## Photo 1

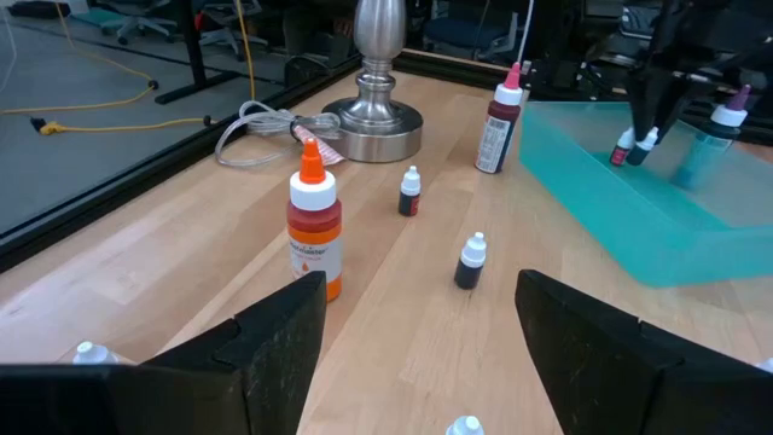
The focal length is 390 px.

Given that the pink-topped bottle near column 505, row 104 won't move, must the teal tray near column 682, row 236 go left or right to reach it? left
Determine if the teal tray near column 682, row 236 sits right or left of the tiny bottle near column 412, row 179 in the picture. right
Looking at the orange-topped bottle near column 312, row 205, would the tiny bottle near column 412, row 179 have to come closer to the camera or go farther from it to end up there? closer
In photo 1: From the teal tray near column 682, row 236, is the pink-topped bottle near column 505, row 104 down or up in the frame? up
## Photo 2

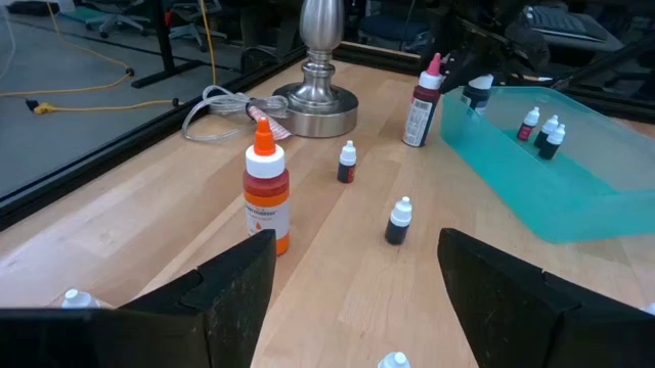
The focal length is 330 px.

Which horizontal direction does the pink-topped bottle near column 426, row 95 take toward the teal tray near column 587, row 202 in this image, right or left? right
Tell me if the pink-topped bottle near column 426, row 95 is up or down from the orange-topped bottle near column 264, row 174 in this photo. up
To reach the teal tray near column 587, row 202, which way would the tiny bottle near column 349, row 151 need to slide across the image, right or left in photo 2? right
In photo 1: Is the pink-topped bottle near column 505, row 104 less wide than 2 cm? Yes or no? no
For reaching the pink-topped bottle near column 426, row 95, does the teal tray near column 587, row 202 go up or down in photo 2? up
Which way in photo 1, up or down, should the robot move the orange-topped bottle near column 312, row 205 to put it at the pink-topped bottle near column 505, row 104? up
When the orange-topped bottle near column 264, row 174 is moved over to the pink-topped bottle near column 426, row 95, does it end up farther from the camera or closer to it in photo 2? farther
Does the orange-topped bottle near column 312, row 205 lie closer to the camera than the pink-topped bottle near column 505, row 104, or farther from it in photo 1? closer
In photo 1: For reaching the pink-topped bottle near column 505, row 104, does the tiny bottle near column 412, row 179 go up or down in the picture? up
